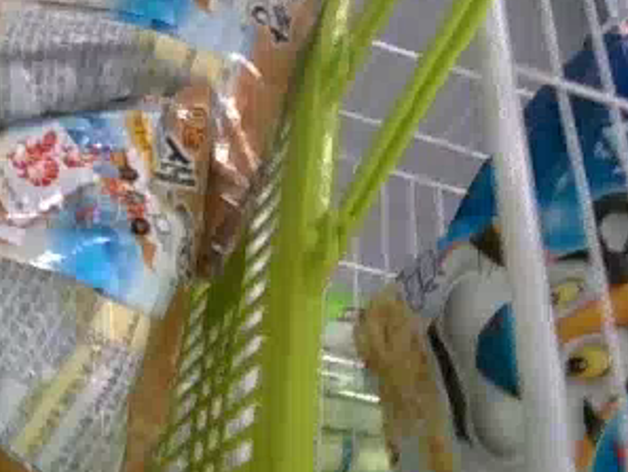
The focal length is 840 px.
**Question:** What's the distance between the point at x=504, y=227 and the point at x=360, y=337?
Options: 12 inches | 25 inches
**Answer:** 12 inches

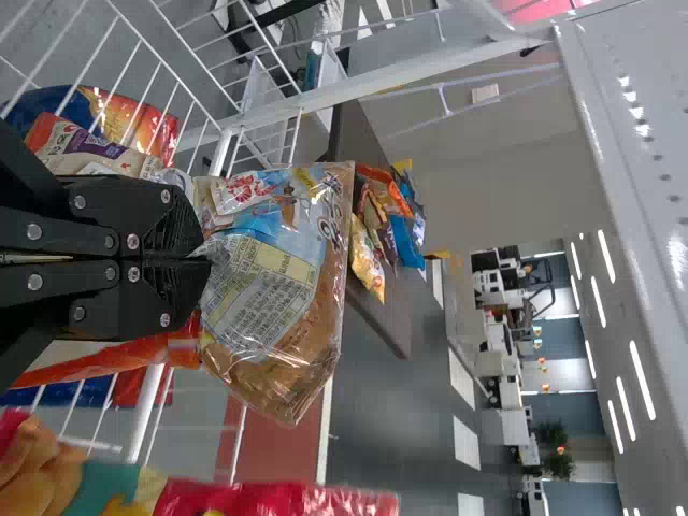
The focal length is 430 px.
**Question:** What's the distance between the point at x=409, y=301 and the point at x=557, y=104?
Options: 39 inches | 75 inches | 146 inches | 283 inches
**Answer:** 39 inches

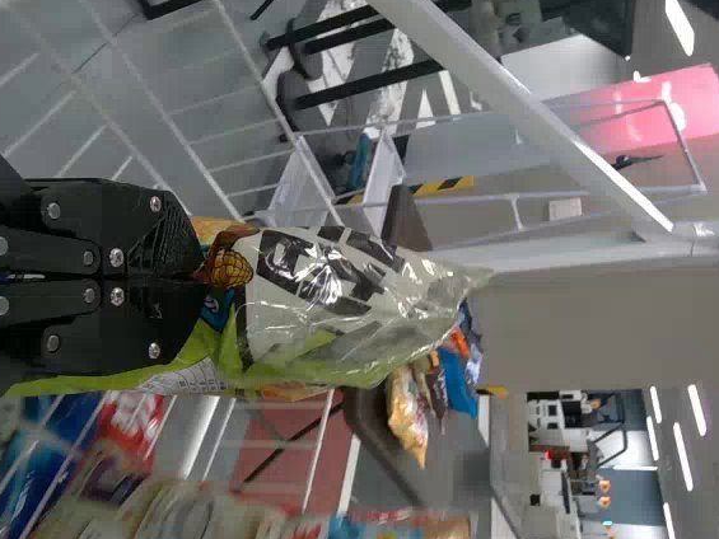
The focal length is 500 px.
**Question:** What's the distance between the point at x=355, y=538 and the point at x=645, y=163?
Options: 141 inches | 77 inches
**Answer:** 77 inches

